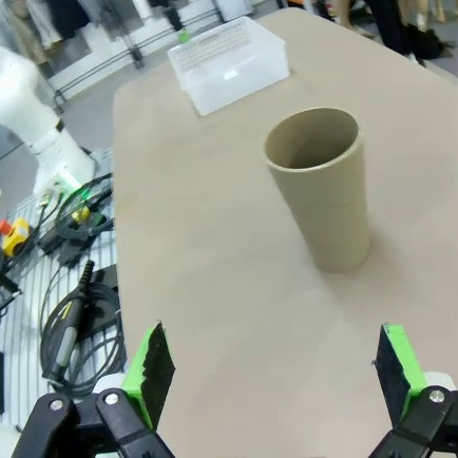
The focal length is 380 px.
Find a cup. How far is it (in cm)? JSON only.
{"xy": [322, 201], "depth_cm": 31.3}
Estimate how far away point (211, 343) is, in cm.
39.0
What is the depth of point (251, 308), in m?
0.405
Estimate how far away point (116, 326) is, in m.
0.620
